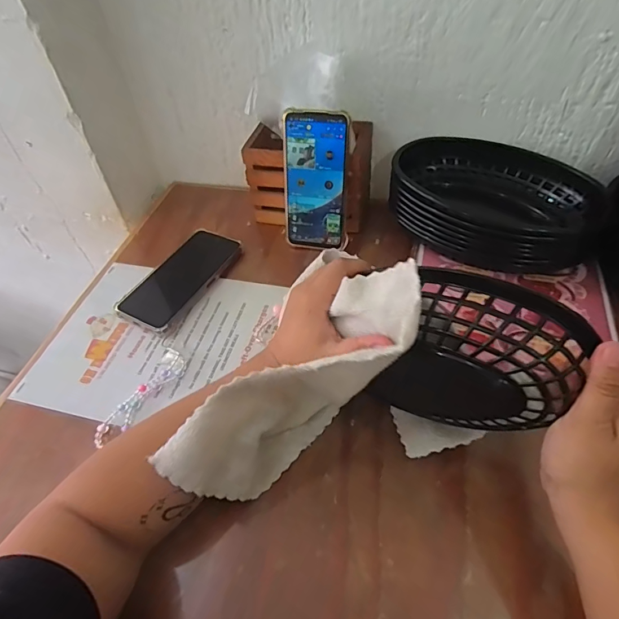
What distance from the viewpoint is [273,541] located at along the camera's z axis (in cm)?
32.7

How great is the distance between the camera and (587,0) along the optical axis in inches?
15.11

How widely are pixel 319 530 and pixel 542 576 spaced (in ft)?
0.545

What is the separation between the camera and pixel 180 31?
0.491 metres

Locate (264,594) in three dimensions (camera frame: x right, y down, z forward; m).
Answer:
(-0.034, 0.214, 0.306)

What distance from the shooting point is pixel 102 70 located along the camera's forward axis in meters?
0.492

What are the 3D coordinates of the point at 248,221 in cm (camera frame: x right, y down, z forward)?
(-8.7, -12.5, 58.3)

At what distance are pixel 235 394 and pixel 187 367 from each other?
16.7cm

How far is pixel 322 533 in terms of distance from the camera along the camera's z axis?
1.076ft

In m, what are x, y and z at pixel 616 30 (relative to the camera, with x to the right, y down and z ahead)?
(0.291, -0.266, 0.395)

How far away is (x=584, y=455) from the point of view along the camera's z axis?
23.9 centimetres

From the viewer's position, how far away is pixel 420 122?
1.679 feet

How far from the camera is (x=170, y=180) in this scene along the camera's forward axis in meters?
0.644

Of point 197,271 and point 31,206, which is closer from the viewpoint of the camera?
point 197,271

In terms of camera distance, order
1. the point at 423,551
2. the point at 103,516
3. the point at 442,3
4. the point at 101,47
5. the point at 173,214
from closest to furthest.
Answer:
the point at 103,516, the point at 423,551, the point at 442,3, the point at 101,47, the point at 173,214

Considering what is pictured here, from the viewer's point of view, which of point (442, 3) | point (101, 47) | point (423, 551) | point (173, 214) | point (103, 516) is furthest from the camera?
point (173, 214)

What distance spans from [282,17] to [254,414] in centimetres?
42.8

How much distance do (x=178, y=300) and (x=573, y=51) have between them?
49.2cm

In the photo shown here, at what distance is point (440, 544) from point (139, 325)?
370mm

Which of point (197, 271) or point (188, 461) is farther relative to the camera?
point (197, 271)

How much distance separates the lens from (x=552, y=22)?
40.3 centimetres

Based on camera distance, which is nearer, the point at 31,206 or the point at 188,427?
the point at 188,427

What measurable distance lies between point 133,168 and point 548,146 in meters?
0.544
